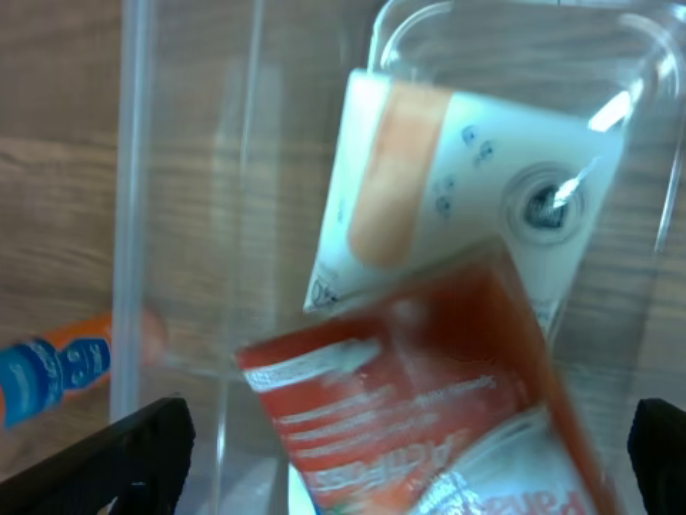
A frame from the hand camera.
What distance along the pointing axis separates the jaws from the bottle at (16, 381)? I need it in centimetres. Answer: Roughly 4.8 cm.
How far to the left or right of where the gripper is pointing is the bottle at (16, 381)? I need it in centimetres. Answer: Maybe 12.9 cm to the left.
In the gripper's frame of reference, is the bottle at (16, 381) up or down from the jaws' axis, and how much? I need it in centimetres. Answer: Go 3.0 cm down.
